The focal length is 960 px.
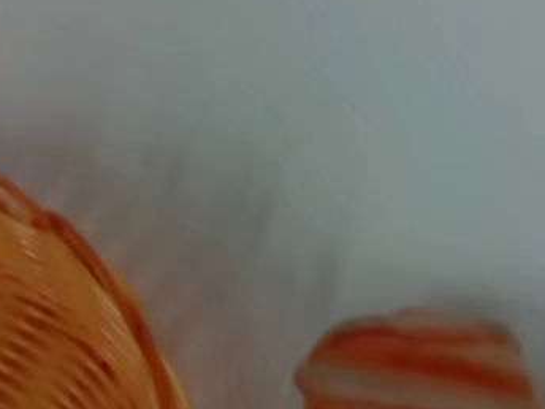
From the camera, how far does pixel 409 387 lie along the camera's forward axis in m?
0.220

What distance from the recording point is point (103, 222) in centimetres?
28.8

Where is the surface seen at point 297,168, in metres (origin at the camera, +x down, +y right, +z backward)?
(-0.010, 0.007, -0.274)

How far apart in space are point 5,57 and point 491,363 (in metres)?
0.181

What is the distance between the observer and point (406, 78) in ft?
0.886

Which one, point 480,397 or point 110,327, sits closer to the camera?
point 480,397

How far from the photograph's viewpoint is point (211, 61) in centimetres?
28.8

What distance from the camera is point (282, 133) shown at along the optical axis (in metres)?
0.277

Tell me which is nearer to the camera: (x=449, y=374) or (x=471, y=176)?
(x=449, y=374)

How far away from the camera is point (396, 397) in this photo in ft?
0.720

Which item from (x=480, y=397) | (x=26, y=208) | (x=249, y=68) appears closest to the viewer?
(x=480, y=397)

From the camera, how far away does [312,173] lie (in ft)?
0.893

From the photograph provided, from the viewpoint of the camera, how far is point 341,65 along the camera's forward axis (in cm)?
27.6

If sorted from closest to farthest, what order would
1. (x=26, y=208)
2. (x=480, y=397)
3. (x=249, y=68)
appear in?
1. (x=480, y=397)
2. (x=26, y=208)
3. (x=249, y=68)

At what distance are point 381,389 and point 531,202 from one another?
2.73 inches

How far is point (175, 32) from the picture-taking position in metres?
0.294

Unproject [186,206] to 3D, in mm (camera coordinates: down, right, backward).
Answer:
(1, -25, -281)

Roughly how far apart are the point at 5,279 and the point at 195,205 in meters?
0.058

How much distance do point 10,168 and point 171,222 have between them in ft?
0.189

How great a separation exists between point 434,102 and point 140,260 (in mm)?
97

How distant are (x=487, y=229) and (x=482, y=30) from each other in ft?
0.184

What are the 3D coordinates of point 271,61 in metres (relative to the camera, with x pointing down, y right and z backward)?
(-0.042, 0.000, -0.283)
